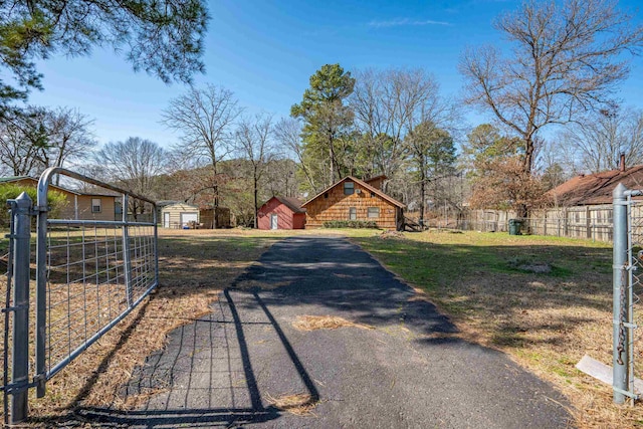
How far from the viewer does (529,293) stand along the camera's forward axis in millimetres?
5004

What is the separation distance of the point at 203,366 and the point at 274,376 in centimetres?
60

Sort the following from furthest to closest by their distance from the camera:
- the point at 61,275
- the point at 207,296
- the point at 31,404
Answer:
the point at 61,275
the point at 207,296
the point at 31,404

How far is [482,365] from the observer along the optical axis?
2623 millimetres

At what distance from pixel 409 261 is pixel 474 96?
18.8 meters

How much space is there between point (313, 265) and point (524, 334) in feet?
15.3

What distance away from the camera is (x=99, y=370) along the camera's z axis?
2.40 meters

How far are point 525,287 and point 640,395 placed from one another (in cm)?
362

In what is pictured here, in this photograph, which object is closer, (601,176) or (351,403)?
(351,403)

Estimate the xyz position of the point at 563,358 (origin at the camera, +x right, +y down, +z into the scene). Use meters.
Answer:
(2.07, 1.23, 2.74)

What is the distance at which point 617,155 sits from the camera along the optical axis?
94.7 ft

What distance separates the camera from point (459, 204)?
1475 inches

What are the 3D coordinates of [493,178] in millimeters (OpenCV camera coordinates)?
(11571, -2429, 21469)

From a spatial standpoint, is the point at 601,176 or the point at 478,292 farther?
the point at 601,176

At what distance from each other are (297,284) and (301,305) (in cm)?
122

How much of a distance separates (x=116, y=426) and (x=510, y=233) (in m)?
21.6

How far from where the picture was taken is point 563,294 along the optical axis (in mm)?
4957

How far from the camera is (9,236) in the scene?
69.7 inches

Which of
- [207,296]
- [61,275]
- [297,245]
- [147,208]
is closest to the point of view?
[207,296]

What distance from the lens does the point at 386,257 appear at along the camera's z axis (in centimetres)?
889

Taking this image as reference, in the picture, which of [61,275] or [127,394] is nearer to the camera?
[127,394]

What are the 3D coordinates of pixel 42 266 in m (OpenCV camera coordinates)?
(-1.76, 0.33, 2.02)

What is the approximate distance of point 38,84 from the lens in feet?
21.2
